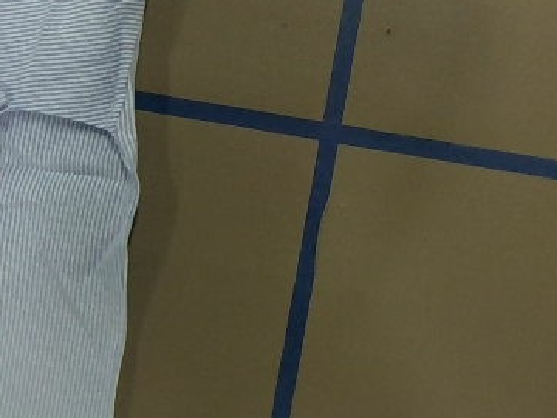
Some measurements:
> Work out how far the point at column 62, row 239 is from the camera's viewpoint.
Maybe 37 cm.
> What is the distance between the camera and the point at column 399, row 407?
Estimated at 37 cm.
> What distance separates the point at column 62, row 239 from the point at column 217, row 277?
Roughly 8 cm.
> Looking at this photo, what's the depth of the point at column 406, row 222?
Looks like 37 cm.
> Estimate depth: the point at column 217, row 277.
About 38 cm from the camera.
